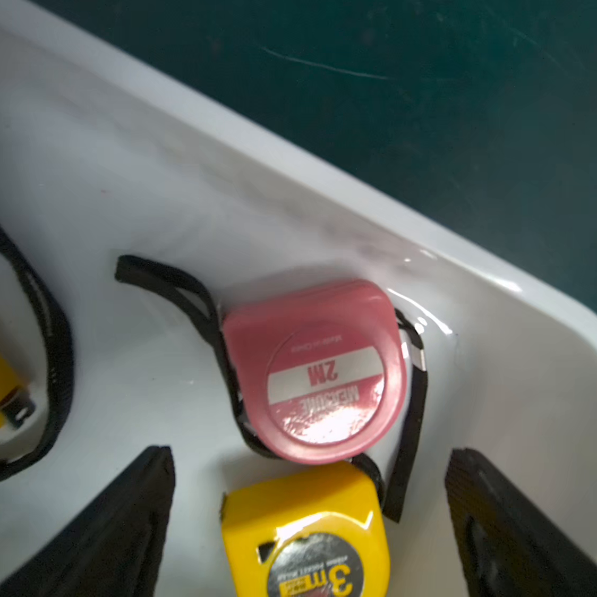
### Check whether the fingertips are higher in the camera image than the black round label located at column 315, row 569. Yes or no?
yes

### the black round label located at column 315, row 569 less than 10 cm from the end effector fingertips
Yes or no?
yes

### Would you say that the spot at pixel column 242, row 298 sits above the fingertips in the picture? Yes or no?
yes

